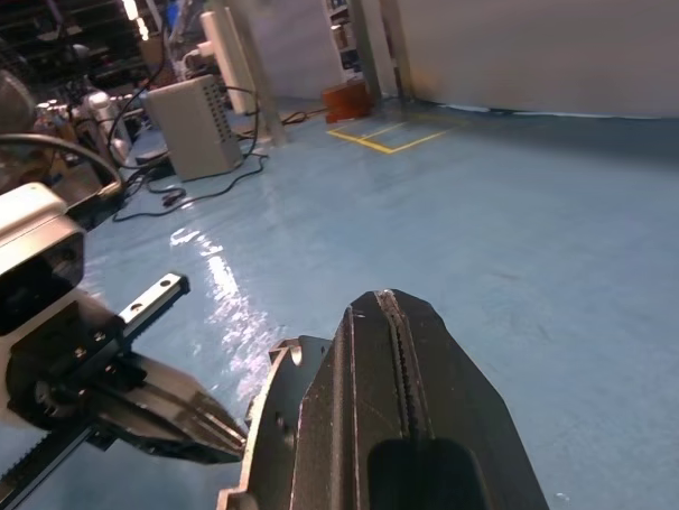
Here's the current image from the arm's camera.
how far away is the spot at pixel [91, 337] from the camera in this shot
18.0 cm
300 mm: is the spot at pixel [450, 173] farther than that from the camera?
Yes
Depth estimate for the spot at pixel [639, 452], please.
18.1 cm
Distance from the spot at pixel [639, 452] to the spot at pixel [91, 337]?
23.0 cm
